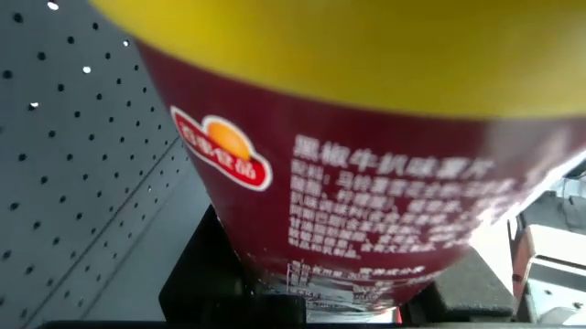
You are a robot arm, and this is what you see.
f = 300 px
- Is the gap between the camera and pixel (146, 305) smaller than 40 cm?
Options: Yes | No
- Yes
